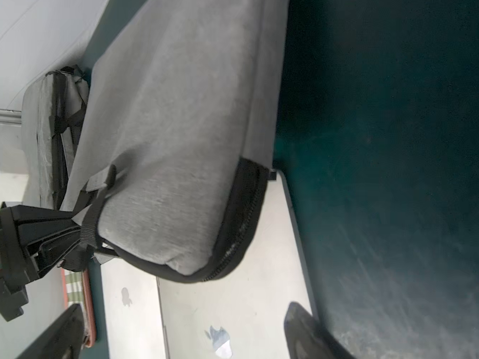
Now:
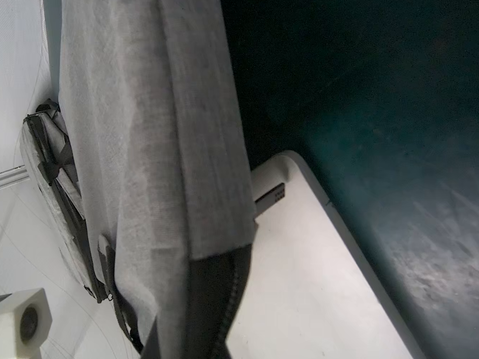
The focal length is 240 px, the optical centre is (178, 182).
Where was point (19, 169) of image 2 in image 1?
[12, 113]
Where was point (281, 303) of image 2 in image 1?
[237, 275]
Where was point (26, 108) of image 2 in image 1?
[48, 64]
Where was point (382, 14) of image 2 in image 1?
[348, 112]
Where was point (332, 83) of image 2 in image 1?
[314, 137]
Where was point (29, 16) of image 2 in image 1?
out of view
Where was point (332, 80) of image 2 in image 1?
[314, 136]
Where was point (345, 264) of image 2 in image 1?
[290, 246]
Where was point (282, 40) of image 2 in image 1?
[295, 104]
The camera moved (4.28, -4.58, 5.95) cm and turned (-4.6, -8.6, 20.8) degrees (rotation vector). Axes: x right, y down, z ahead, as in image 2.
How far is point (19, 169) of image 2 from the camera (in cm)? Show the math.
Match in image 1: (12, 113)
Lens distortion: small
Without the rotation = (12, 113) rotated by (4.6, 8.6, -20.8) degrees = (43, 153)
Parallax in x = 43 − 19 = 24 px
Pixels from centre = 43 − 178 = -135 px
Depth = (focal length × move right − pixels from centre × move ahead) / parallax = (240 × 4.28 − (-135) × 5.95) / 24 = (1027.2 − (-803.25)) / 24 = 1830.45 / 24 = 76.3 cm
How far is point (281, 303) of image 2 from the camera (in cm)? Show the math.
Match in image 1: (237, 275)
Lens distortion: small, but non-square pixels can throw off triangulation
Depth by eye ≈ 17.2 cm
